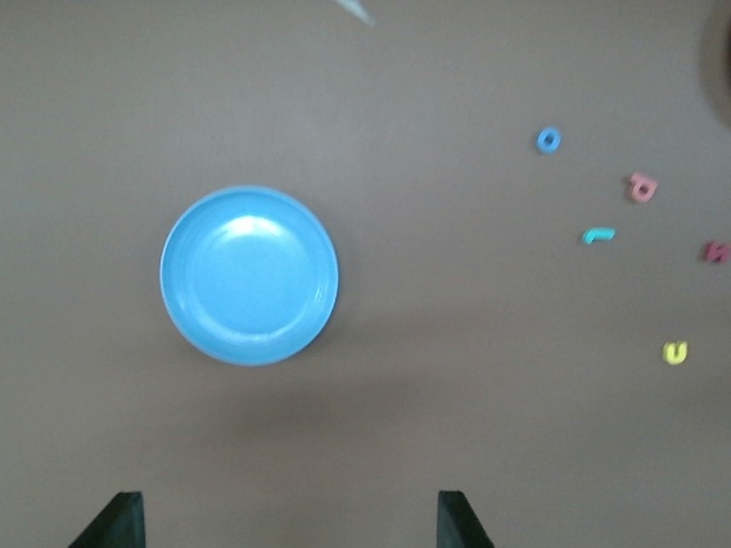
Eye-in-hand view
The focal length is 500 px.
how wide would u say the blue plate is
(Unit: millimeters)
199 mm

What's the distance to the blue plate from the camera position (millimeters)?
572 mm

